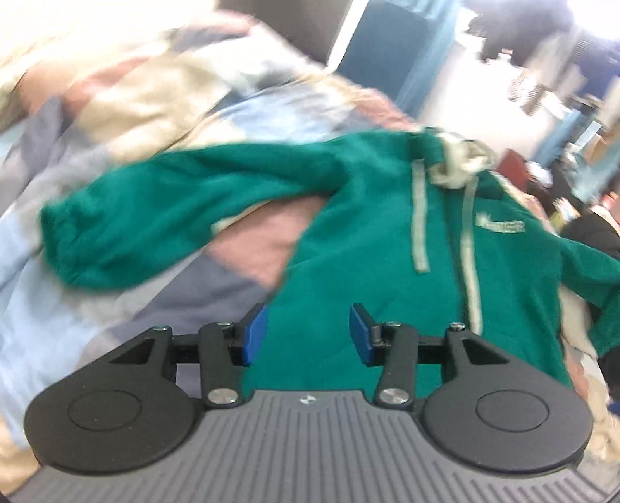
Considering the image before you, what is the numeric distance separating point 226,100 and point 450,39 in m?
1.914

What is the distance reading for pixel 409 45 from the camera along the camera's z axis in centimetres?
107.3

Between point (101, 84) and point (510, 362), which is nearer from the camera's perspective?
point (510, 362)

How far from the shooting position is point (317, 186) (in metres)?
0.440

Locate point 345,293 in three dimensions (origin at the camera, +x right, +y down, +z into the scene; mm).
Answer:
(42, 55, 341)

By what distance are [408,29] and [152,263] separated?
1.430m

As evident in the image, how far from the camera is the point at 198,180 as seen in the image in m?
0.343

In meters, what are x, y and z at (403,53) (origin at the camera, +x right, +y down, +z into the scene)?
(0.447, -0.915, 1.106)

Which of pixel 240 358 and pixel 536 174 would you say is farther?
pixel 536 174

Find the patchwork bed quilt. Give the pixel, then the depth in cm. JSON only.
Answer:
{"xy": [240, 279], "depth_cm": 32.6}

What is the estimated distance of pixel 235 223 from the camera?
0.375m

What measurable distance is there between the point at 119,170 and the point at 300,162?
10.08 inches

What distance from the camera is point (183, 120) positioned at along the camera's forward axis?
442mm

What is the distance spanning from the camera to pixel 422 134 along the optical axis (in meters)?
0.592

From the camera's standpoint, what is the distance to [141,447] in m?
0.040

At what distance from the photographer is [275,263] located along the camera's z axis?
35.3 centimetres

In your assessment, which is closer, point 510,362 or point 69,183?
point 510,362

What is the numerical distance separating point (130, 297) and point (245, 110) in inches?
18.19
